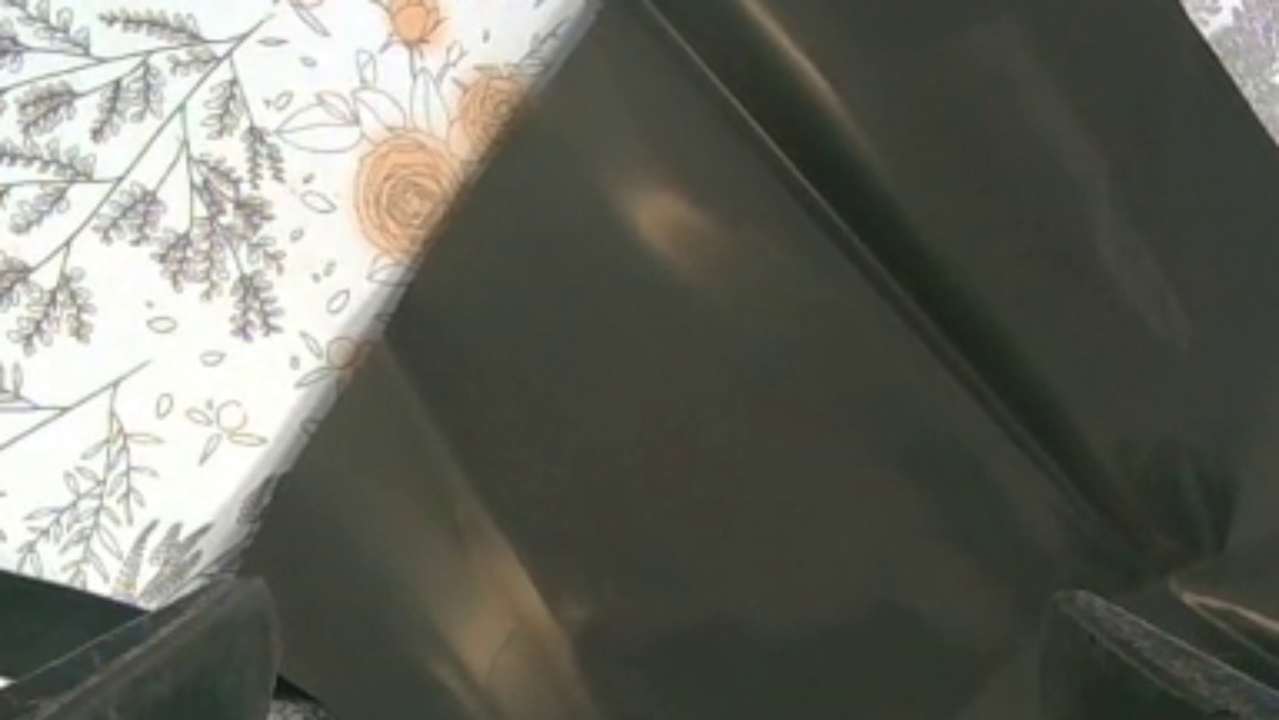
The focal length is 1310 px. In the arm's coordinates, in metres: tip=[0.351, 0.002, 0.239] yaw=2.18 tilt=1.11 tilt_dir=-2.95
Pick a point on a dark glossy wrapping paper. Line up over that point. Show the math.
Dark glossy wrapping paper: pixel (894, 298)
Spot straight below the gripper: (88, 585)
Error right in the image ≈ 0.294 m
Error up in the image ≈ 0.109 m
Image right, in the arm's axes = (cos(yaw), sin(yaw)) = (cos(2.18), sin(2.18)) = (-0.572, 0.820)
Image up, in the arm's axes = (-sin(yaw), cos(yaw)) = (-0.820, -0.572)
Move = error right × image right + error up × image up = 0.294 × (-0.572, 0.820) + 0.109 × (-0.820, -0.572) = (-0.258, 0.179) m
Goal = tip + move = (0.351, 0.002) + (-0.258, 0.179) = (0.093, 0.181) m
Length of the move = √((-0.258)² + 0.179²) = 0.314 m
Already lined up (within 0.02 m)? 0.314 ≥ 0.02, so no
